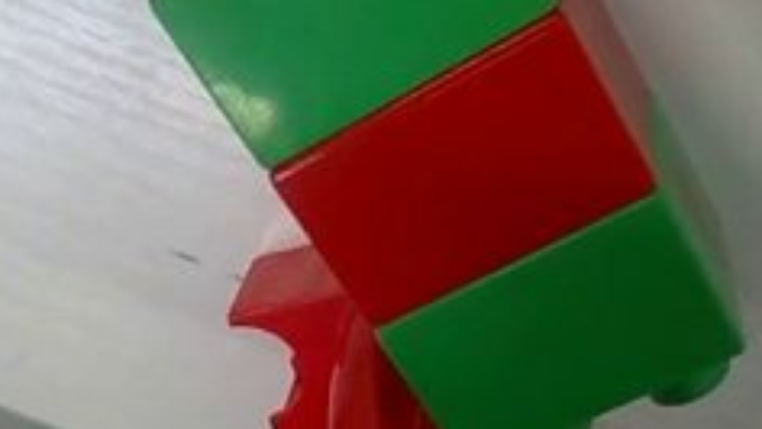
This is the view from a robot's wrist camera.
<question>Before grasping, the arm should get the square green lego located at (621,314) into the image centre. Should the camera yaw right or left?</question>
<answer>Right</answer>
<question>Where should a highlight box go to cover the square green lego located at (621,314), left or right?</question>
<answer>Right</answer>
